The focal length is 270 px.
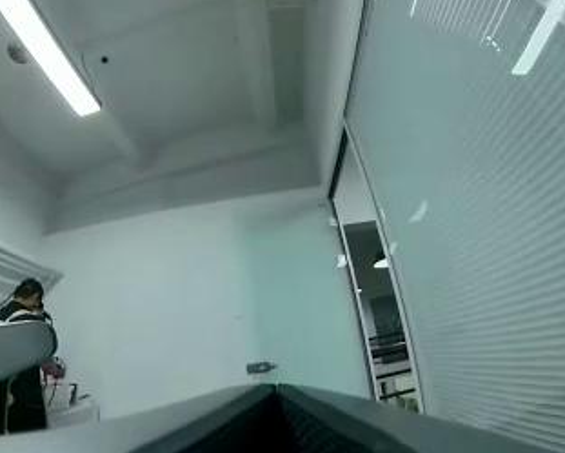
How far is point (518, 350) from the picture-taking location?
1.518ft

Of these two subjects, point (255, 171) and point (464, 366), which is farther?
point (255, 171)

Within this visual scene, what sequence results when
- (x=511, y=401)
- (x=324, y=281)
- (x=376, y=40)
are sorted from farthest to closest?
(x=324, y=281) > (x=376, y=40) > (x=511, y=401)

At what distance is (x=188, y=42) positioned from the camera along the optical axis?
179.1 centimetres

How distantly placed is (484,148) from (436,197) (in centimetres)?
24.5

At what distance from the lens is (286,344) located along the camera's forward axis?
5.875 feet

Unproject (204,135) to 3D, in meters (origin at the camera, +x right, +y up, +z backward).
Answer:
(-0.770, 0.909, -2.613)

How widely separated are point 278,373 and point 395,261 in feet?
3.83

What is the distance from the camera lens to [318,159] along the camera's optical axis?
2.21m

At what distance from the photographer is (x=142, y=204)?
2335 millimetres

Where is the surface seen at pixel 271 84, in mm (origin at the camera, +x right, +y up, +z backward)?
(-87, 1169, -2137)

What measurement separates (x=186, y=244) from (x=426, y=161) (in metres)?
1.86

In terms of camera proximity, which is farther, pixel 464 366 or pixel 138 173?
pixel 138 173

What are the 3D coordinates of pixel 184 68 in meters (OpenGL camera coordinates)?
(-0.772, 1.271, -1.972)

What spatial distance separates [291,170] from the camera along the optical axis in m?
2.35

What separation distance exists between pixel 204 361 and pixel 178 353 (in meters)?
0.21

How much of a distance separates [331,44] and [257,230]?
1372mm

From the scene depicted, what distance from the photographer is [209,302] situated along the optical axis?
1942mm

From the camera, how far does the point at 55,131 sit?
2.05 meters

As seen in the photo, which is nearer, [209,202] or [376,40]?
[376,40]

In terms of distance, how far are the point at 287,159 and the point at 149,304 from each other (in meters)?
1.69

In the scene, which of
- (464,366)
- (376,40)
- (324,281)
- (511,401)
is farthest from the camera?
(324,281)

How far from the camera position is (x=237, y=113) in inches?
98.66
